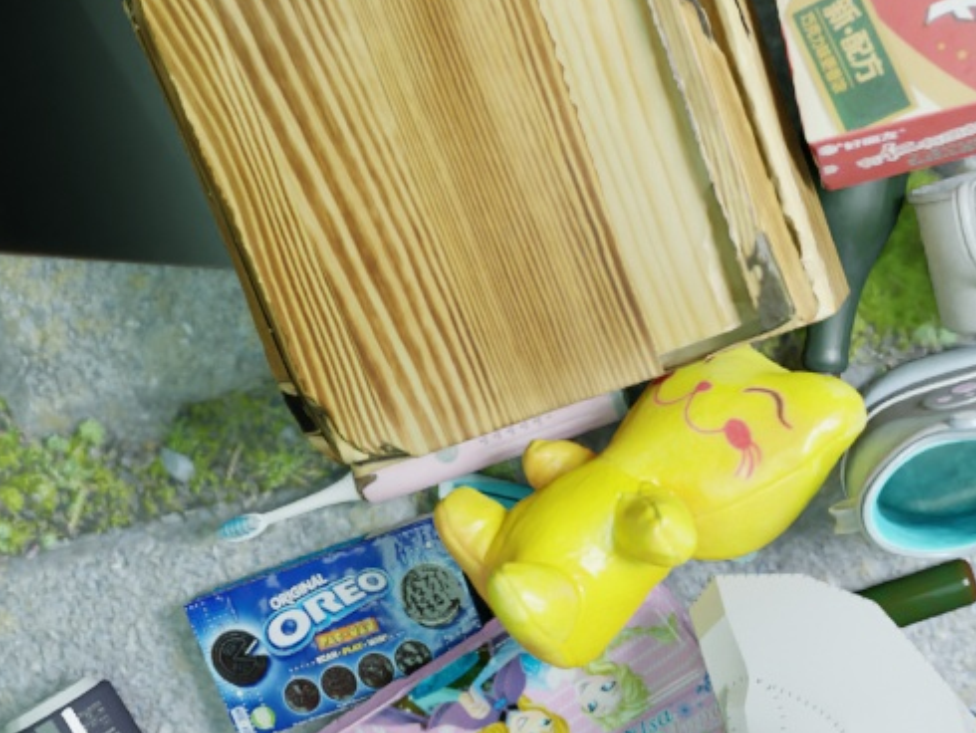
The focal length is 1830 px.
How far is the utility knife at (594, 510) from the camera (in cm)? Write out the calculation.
Edges: (437, 522), (796, 508)
Actual span across the line of sight ≈ 18.4 cm
Span in pixels = √((796 - 437)² + (522 - 508)²) = 359 px
Distance = focal length · actual span / span in pixels = 1830 · 18.4 / 359 = 93.8 cm
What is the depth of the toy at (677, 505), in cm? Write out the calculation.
Edges: (494, 617), (846, 382)
Actual span across the line of sight ≈ 19.6 cm
Span in pixels = √((846 - 494)² + (617 - 382)²) = 423 px
Distance = focal length · actual span / span in pixels = 1830 · 19.6 / 423 = 84.8 cm
